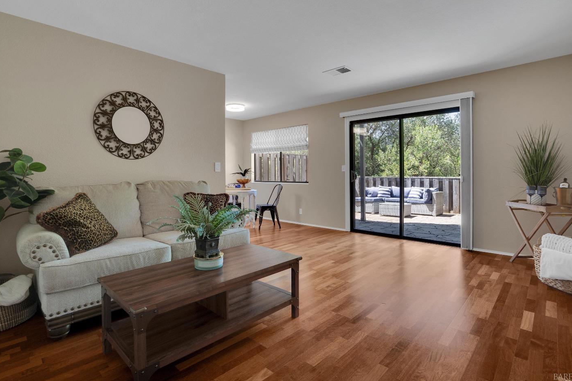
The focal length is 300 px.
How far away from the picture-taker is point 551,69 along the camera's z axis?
359cm

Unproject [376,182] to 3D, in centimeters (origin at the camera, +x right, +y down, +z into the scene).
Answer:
(157, -13, 528)

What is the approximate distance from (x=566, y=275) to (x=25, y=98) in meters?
4.94

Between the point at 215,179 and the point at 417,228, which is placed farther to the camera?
the point at 417,228

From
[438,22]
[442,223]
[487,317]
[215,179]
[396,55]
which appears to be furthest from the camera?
[442,223]

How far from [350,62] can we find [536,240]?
3.19 meters

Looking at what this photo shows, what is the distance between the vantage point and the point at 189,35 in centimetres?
295

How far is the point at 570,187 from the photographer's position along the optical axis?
332 centimetres

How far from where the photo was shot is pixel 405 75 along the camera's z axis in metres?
4.18

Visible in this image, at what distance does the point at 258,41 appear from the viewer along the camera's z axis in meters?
3.10

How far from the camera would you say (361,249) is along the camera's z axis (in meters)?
4.32

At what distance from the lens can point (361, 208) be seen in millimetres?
5499

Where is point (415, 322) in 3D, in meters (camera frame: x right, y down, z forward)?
(0.95, 0.96, 2.23)

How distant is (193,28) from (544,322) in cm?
375

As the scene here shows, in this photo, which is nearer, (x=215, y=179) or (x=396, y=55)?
(x=396, y=55)

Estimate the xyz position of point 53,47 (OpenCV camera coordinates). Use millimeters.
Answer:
(-2174, -1338, 2772)

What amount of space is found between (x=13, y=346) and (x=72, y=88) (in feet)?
7.34

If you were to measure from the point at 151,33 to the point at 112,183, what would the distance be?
156cm

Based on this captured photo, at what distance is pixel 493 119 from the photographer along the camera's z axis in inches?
158

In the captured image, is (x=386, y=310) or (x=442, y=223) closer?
(x=386, y=310)

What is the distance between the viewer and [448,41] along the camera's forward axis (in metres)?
3.13

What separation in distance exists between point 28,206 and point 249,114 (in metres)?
4.78

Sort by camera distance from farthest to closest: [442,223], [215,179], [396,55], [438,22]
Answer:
1. [442,223]
2. [215,179]
3. [396,55]
4. [438,22]
